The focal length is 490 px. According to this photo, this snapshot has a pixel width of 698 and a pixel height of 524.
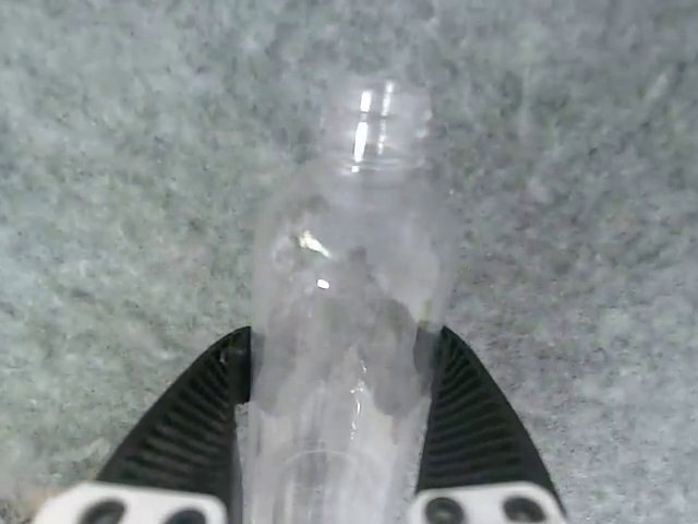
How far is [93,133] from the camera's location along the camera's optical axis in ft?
0.419

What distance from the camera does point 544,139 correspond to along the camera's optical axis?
121 mm

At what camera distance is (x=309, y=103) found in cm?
12.0

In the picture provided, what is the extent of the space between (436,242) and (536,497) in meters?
0.064

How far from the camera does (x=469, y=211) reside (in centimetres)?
13.1

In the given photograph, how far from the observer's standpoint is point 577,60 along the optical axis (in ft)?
0.373

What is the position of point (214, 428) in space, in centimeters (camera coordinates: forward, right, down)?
(9.5, -2.8, 3.2)

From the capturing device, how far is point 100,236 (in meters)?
0.139

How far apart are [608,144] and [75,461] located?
198 mm

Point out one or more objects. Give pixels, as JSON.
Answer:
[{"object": "clear bottle", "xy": [356, 239]}]

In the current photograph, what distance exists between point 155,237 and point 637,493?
182mm

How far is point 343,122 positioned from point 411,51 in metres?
0.023

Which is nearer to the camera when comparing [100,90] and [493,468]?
[493,468]

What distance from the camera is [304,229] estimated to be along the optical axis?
0.122 metres

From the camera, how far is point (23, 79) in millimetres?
123

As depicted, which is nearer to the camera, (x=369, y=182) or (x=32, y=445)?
(x=369, y=182)

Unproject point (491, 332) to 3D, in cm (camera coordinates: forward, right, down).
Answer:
(14.7, 4.0, 2.1)

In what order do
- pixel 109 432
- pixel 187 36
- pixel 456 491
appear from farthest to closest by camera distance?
pixel 109 432 > pixel 187 36 > pixel 456 491
